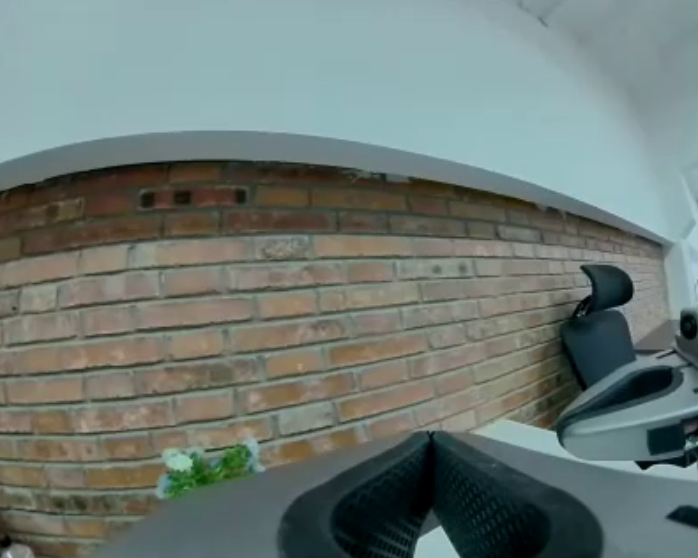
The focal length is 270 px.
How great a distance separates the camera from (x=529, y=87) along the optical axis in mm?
798

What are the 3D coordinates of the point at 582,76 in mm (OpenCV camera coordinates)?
(1380, -1407, 1092)

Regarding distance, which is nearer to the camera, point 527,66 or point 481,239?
point 481,239

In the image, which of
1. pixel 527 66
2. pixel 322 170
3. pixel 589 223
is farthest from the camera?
pixel 589 223

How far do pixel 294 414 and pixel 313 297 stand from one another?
0.815ft

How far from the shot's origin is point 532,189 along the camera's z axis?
0.709 metres

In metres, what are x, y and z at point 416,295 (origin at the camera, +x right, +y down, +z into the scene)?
(0.166, 0.041, 0.654)

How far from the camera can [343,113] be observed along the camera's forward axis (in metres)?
0.525

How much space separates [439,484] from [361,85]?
0.700 m

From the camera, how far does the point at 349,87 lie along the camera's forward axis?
1.778 feet

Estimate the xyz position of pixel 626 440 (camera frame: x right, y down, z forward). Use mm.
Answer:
(164, 100, 88)

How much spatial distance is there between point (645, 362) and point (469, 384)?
0.587 m

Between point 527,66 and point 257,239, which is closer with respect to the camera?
point 257,239

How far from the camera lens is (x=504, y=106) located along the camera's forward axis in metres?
0.705

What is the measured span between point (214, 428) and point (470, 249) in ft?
2.565

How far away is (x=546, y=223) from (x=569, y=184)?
0.606 ft

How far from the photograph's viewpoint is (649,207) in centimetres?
113.3

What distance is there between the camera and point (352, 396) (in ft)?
1.847

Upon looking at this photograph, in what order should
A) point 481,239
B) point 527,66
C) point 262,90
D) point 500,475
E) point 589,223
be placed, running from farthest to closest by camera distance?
point 589,223
point 527,66
point 481,239
point 262,90
point 500,475

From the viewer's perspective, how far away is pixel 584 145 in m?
0.866

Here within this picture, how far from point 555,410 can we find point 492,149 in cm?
95.7

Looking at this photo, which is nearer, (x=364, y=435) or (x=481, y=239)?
(x=364, y=435)

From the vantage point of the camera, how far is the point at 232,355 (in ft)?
1.724
